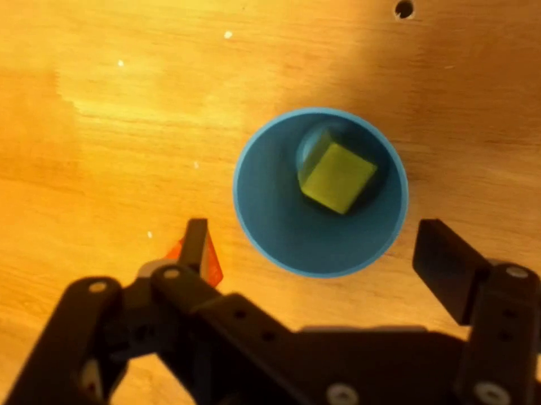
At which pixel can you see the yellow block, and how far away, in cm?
x=338, y=177, 24.3 cm

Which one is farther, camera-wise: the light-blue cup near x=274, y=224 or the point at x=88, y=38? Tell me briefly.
Looks like the point at x=88, y=38.

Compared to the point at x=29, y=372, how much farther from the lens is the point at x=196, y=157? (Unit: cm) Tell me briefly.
Roughly 21.6 cm farther from the camera.

